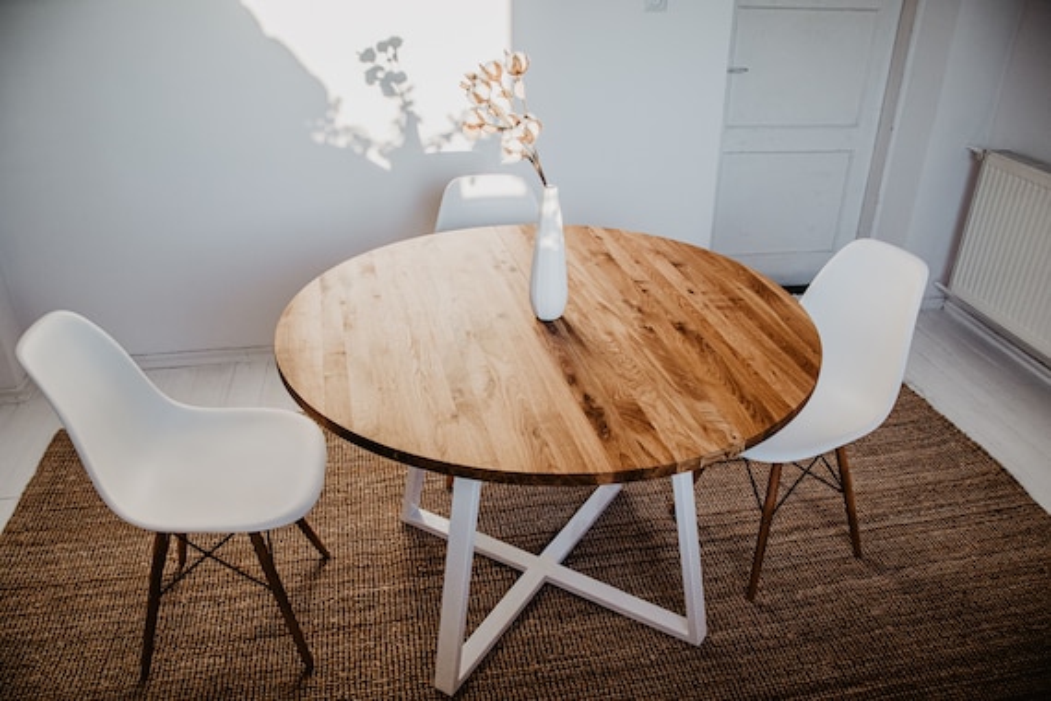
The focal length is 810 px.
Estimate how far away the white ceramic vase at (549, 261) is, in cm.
185.4
